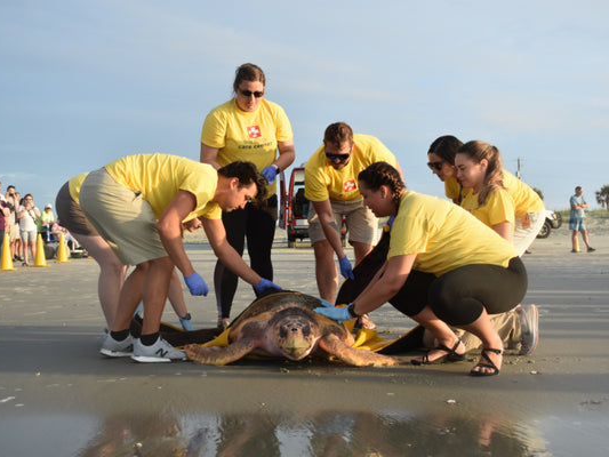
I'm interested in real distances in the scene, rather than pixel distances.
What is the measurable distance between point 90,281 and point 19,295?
6.51ft

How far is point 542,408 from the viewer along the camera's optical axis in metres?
2.70

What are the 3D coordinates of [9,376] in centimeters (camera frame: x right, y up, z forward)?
(-173, -87, 334)

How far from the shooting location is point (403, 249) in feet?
10.6

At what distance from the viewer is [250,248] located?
4965mm

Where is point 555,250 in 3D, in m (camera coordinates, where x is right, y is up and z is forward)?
(7.37, -0.65, 17.02)

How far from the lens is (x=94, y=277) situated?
1043 cm

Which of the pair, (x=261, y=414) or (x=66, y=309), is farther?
(x=66, y=309)

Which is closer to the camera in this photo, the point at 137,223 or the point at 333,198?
the point at 137,223

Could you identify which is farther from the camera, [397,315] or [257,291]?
[397,315]

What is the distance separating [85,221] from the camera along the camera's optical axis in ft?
13.5

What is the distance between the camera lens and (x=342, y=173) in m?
4.84

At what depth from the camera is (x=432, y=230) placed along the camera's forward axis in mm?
3276

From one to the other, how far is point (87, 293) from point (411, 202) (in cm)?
586

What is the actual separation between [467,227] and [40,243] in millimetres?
12402

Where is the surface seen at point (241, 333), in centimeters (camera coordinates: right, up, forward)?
(-41, -68, 373)

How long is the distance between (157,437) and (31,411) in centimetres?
77

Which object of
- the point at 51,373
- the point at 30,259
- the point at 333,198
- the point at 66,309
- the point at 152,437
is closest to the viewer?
the point at 152,437

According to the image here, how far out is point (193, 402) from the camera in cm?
280

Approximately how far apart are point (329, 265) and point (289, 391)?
217 centimetres

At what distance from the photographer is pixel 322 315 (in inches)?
147

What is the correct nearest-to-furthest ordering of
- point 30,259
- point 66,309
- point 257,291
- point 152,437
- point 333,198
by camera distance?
point 152,437 < point 257,291 < point 333,198 < point 66,309 < point 30,259

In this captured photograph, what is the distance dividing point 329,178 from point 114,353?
2185mm
